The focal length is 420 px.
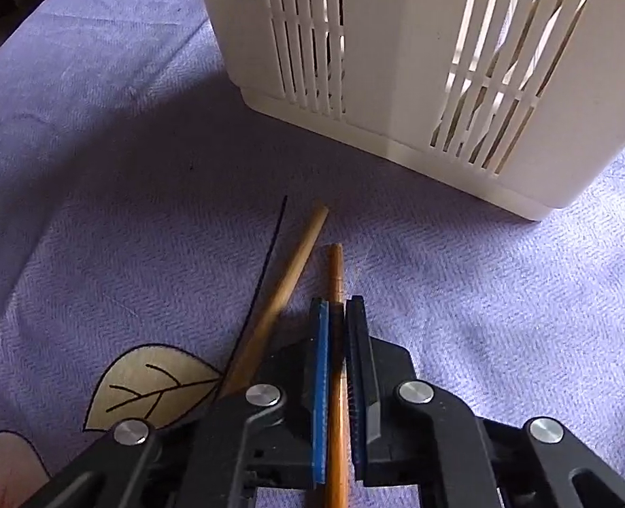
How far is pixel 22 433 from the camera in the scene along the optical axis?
0.368 feet

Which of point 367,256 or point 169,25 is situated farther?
point 169,25

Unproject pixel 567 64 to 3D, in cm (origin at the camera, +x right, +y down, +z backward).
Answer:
(5.0, -3.6, -6.4)

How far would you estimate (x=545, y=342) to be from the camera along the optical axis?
112mm

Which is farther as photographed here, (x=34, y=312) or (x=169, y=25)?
(x=169, y=25)

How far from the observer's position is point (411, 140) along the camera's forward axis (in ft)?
0.38

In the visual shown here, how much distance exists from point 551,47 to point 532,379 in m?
0.09

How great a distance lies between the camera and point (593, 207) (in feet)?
0.41

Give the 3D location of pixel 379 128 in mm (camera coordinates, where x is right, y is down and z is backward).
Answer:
(20, -37, -118)

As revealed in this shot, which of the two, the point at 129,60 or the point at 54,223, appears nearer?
the point at 54,223

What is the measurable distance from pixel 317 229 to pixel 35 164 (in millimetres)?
129

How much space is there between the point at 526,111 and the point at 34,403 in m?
0.17

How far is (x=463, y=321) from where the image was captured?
11.8 cm

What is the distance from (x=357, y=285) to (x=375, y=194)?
31 mm

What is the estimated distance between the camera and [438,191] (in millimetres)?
132

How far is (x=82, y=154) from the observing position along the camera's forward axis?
151 mm

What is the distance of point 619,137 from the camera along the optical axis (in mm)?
72

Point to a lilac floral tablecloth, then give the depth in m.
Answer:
[75,171], 0.148 m
